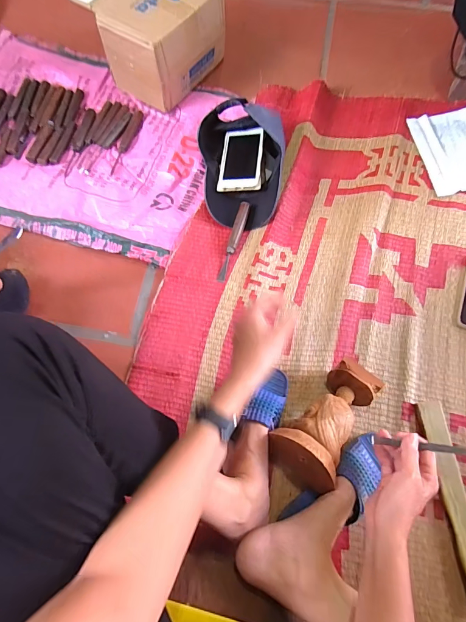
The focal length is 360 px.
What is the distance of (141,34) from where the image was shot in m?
0.701

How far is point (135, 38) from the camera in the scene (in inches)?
27.56

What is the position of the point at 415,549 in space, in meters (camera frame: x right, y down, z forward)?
(0.276, 0.360, 0.537)

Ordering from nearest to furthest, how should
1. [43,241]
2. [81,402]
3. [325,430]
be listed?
[81,402]
[325,430]
[43,241]

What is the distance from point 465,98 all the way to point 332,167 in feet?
1.169

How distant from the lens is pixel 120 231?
0.710 metres

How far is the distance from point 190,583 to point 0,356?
1.326ft

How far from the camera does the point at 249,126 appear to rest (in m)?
0.752

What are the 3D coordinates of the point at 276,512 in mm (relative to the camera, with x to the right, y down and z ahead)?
(67, 310, 547)

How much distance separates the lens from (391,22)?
95.2 centimetres

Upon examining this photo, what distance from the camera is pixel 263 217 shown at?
2.338ft

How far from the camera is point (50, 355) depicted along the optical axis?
29.2cm

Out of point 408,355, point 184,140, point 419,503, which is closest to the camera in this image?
point 419,503

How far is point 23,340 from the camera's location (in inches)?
10.88

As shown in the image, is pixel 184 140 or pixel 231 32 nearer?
pixel 184 140

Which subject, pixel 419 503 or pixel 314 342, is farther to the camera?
pixel 314 342

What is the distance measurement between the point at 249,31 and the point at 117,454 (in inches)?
41.64

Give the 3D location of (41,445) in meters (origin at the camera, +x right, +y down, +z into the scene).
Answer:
(-0.149, 0.104, 0.275)

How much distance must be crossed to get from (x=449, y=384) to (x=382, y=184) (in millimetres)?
417

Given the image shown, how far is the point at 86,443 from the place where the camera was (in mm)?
304

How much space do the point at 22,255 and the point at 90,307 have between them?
18.7cm

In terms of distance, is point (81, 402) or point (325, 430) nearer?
point (81, 402)

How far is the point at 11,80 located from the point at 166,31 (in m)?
0.434
